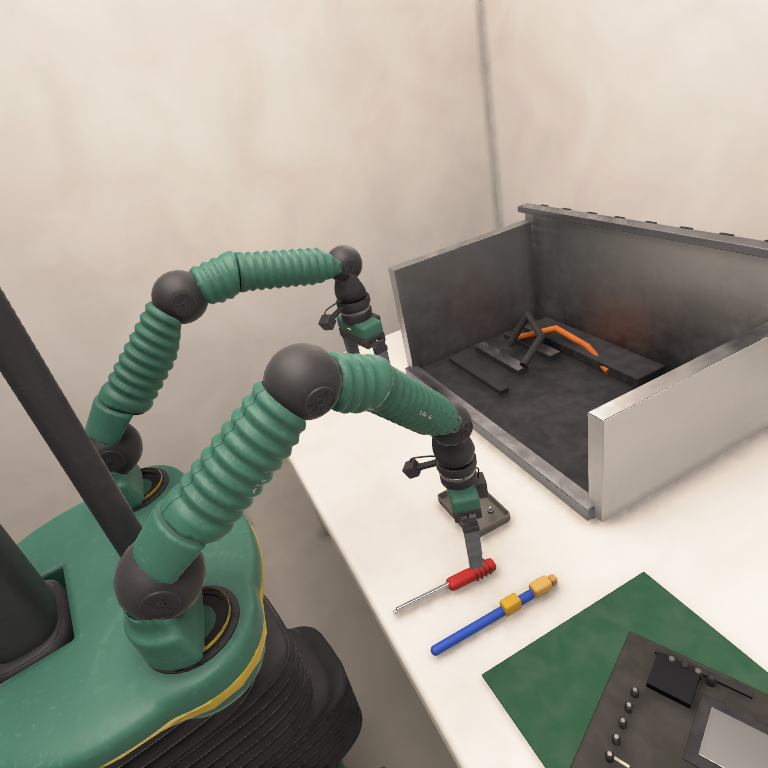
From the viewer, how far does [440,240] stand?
2.66m

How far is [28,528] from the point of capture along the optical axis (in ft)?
7.65

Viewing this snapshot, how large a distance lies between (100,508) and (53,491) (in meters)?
1.87

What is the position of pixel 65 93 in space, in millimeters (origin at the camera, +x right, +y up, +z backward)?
(-1091, 995, -1816)

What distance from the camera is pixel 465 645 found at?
926 millimetres

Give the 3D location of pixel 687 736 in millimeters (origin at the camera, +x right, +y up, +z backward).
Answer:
(423, -492, -740)

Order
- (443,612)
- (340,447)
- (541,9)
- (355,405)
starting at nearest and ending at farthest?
(355,405) < (443,612) < (340,447) < (541,9)

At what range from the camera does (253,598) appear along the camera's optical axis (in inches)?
29.86

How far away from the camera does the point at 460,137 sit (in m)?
2.49

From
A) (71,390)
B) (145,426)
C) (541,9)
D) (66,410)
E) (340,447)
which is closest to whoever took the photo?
(66,410)

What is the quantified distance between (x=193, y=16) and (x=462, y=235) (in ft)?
4.79

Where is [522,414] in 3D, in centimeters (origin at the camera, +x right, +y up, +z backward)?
(37.4, -8.2, -143.1)

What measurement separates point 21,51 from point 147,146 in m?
0.44

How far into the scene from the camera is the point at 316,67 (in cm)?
211.7

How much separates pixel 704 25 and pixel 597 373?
1046 mm

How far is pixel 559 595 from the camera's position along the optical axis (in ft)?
3.19

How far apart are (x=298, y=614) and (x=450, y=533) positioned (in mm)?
1024

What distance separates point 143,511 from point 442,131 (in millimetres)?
2149

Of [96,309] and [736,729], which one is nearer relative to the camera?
[736,729]

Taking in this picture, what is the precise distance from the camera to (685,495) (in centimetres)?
111.1

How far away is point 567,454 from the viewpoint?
49.65 inches

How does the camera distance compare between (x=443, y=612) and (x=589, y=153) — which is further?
(x=589, y=153)

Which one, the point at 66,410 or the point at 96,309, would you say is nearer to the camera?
the point at 66,410
